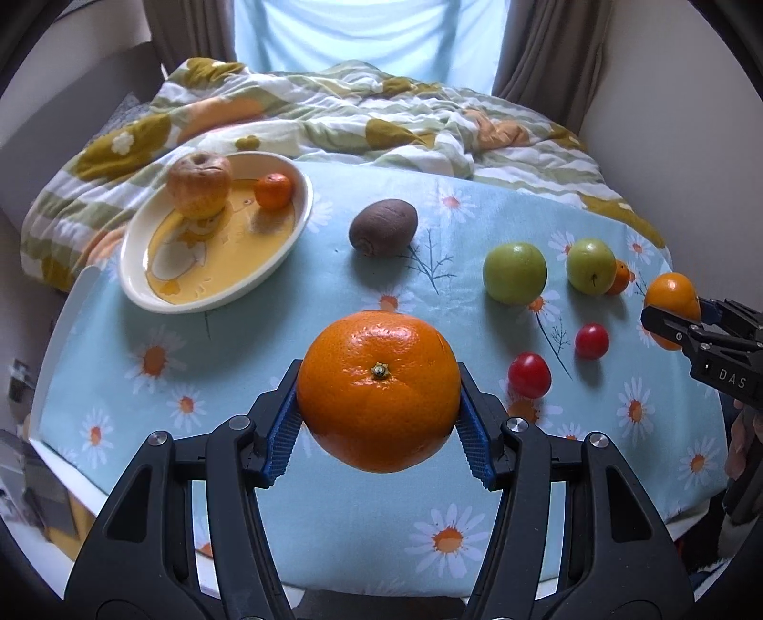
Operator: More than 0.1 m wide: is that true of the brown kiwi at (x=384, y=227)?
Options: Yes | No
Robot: No
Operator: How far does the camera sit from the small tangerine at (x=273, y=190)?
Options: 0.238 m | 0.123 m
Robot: 0.238 m
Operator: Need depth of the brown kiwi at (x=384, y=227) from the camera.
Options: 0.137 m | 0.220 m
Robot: 0.220 m
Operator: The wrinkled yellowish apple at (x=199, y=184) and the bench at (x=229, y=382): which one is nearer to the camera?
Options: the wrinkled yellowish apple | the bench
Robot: the bench
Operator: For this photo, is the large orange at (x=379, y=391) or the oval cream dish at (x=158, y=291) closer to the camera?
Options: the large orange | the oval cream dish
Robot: the large orange
